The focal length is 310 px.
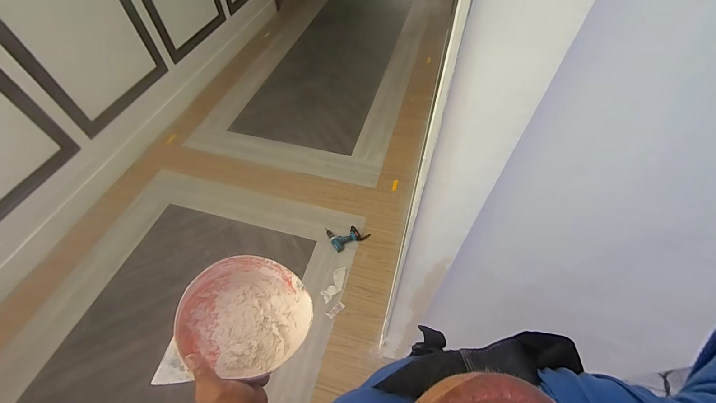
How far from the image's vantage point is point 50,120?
205.3 centimetres

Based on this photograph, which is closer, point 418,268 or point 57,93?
point 418,268

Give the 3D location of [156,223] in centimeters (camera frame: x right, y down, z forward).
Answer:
(-151.2, 16.4, 231.2)

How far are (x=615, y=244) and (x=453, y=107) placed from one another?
524mm

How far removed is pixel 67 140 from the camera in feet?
6.967

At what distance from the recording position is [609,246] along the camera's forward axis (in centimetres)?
66.1

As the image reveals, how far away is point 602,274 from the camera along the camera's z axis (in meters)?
0.687

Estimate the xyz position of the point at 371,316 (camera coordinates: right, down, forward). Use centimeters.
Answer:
(8.7, 74.8, 201.4)

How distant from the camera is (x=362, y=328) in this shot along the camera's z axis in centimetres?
196.8

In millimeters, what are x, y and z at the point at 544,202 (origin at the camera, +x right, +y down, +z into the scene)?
(468, 3, 773)

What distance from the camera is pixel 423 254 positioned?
76.8 centimetres

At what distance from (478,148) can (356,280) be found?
175.0 centimetres

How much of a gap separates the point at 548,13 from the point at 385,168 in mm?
2295

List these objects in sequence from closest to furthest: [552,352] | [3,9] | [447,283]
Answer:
[552,352] → [447,283] → [3,9]

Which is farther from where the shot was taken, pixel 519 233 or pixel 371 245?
pixel 371 245

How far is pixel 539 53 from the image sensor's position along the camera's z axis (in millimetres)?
340

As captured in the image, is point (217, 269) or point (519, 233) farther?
point (519, 233)

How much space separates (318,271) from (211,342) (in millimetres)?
1644

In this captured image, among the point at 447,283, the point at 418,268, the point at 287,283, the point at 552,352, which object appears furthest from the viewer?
the point at 447,283

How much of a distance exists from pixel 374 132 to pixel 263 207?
1190mm

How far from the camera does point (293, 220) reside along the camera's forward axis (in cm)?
245.0

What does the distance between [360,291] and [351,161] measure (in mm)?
1152

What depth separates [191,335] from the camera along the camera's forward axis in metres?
0.496
